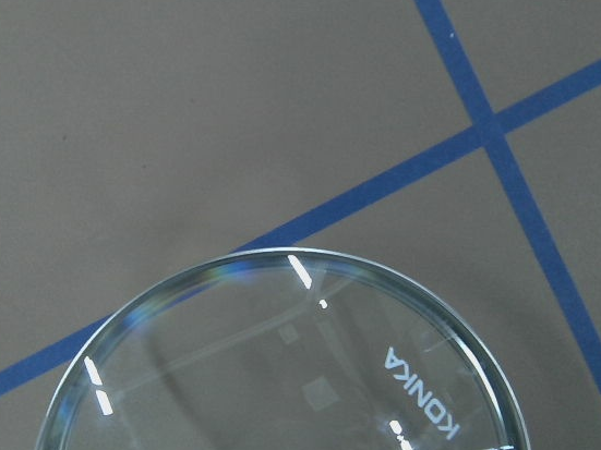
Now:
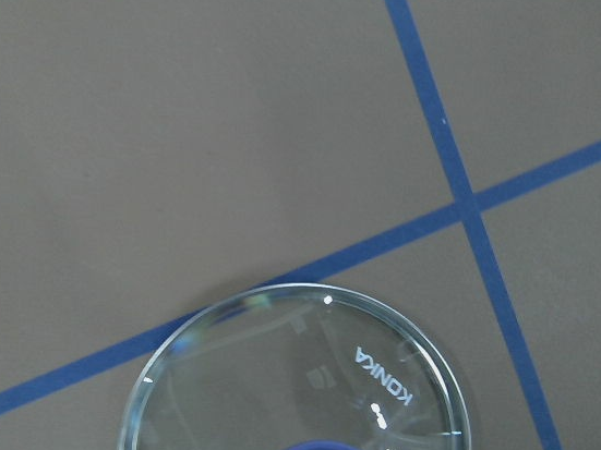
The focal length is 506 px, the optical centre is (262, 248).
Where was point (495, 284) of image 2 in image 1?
[530, 215]
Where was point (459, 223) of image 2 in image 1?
[481, 149]
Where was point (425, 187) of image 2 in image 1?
[437, 112]
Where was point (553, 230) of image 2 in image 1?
[594, 147]
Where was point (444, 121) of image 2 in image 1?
[452, 35]
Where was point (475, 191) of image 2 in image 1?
[496, 110]
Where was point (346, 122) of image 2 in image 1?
[339, 49]
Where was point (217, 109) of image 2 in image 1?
[197, 51]
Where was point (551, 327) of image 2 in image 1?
out of view
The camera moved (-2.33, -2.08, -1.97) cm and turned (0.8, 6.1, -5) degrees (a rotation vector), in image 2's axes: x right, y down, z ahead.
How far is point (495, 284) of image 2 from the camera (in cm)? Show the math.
Match in image 1: (530, 215)
Lens distortion: small
With the camera's turn undone = (530, 215) rotated by (-0.8, -6.1, 5) degrees = (466, 244)
Parallax in y = 244 − 284 = -40 px
Pixels from centre = 244 − 248 = -4 px
Depth = (focal length × move down − pixels from centre × move ahead) ÷ parallax = (506 × (-2.08) − (-4) × (-1.97)) ÷ (-40) = (-1052.48 − 7.88) ÷ (-40) = -1060.36 ÷ (-40) = 26.5 cm
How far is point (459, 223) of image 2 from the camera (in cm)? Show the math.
Match in image 1: (481, 149)
Lens distortion: small
With the camera's turn undone = (481, 149) rotated by (-0.8, -6.1, 5) degrees = (426, 176)
Parallax in y = 176 − 223 = -47 px
Pixels from centre = 176 − 248 = -72 px
Depth = (focal length × move down − pixels from centre × move ahead) ÷ parallax = (506 × (-2.08) − (-72) × (-1.97)) ÷ (-47) = (-1052.48 − 141.84) ÷ (-47) = -1194.32 ÷ (-47) = 25.4 cm
